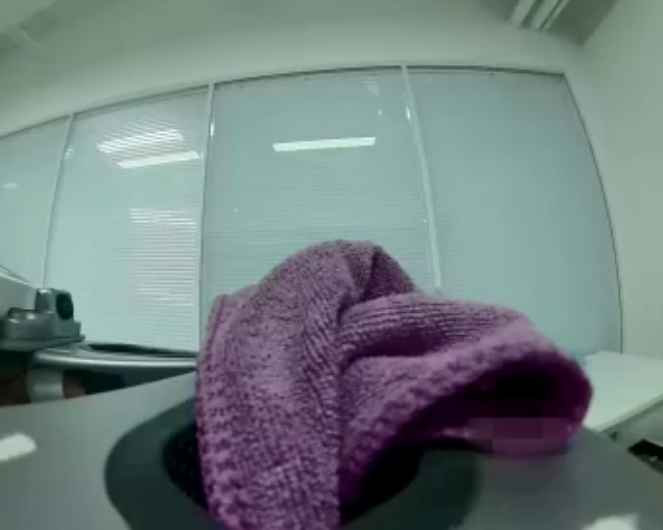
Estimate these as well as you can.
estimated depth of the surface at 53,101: 1.46 metres
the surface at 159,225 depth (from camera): 1.41 metres
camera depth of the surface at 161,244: 1.41 metres
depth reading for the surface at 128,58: 1.46 metres
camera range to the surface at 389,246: 1.38 metres
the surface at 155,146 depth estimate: 1.45 metres
